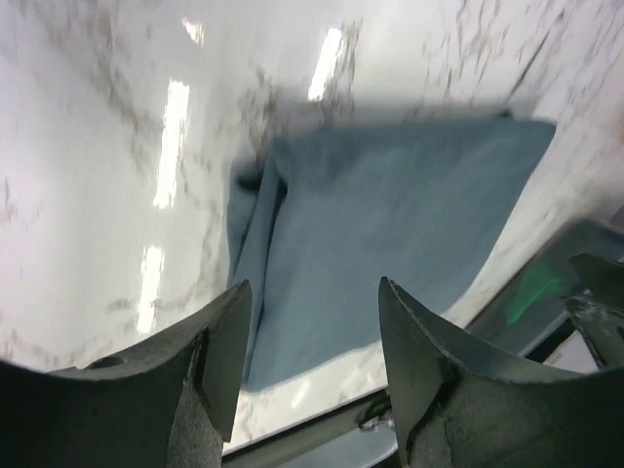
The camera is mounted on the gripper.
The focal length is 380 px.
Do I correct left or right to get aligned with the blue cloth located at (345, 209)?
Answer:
Should be right.
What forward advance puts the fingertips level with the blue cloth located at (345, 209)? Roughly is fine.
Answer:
I'd say 6 centimetres.
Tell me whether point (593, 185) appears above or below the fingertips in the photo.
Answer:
In the photo, point (593, 185) is above the fingertips.
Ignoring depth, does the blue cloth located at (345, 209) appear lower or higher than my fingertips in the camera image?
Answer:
The blue cloth located at (345, 209) is higher in the camera image.
